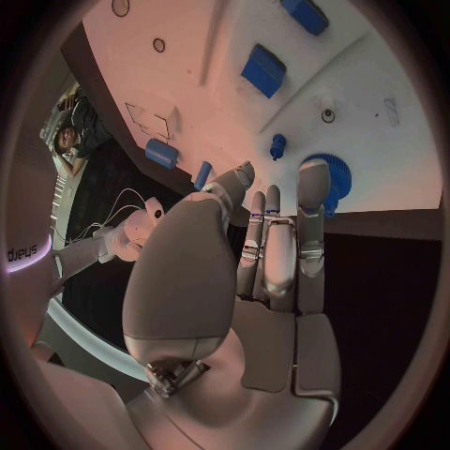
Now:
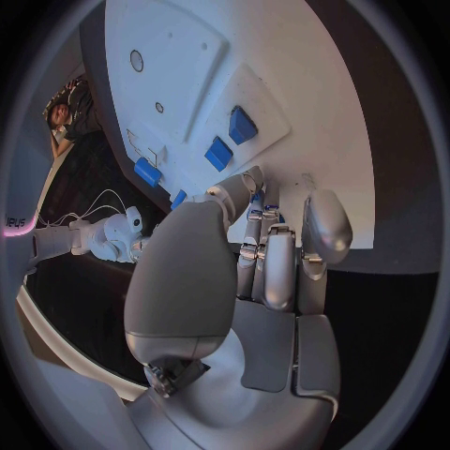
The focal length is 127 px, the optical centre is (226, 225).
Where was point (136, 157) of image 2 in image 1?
[144, 139]
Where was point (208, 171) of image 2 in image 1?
[241, 115]
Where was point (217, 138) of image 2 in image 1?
[256, 47]
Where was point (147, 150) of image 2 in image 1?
[154, 119]
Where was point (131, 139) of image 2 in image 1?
[133, 115]
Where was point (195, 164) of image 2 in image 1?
[221, 115]
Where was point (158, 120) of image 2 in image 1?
[161, 67]
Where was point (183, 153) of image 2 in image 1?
[201, 104]
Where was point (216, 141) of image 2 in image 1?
[255, 52]
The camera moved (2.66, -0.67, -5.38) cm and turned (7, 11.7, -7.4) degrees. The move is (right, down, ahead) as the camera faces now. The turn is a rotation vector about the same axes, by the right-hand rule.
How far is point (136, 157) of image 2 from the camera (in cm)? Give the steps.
Same point in image 1: (144, 139)
Lens distortion: too large to triangulate
Depth: about 26.2 cm
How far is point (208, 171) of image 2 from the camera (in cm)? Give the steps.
Same point in image 1: (241, 115)
Lens distortion: too large to triangulate
Depth: about 16.6 cm
